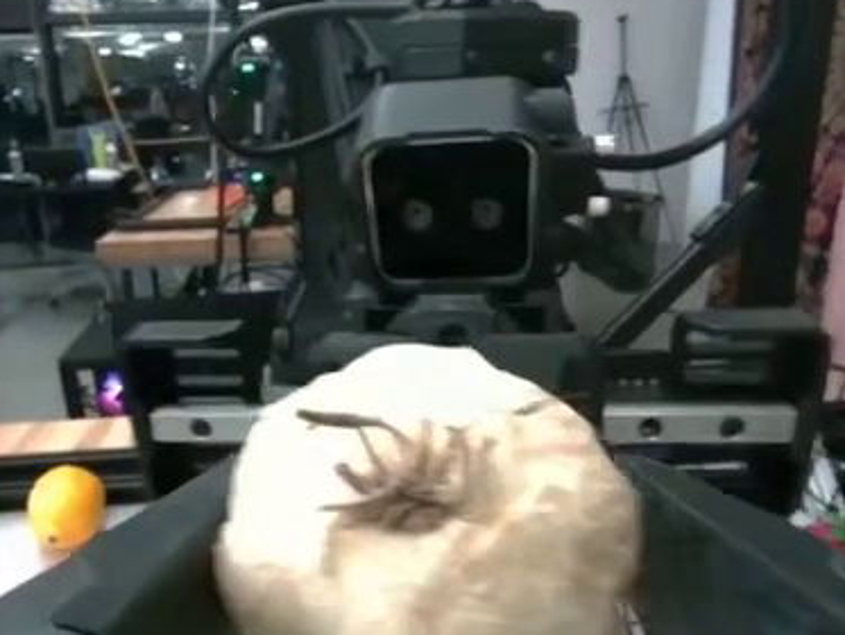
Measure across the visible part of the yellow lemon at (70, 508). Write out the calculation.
True size: about 5.1 cm
Edge pixels: (28, 508), (103, 508)
Size in pixels = 103 - 28 = 75 px
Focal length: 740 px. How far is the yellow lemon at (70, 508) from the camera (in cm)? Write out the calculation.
Distance = focal length * true size / size in pixels = 740 * 5.1 / 75 = 50.3 cm
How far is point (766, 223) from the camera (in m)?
0.574
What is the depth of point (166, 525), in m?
0.081
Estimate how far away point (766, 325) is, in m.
0.188
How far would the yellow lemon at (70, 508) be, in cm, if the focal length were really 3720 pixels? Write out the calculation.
Distance = focal length * true size / size in pixels = 3720 * 5.1 / 75 = 253.0 cm
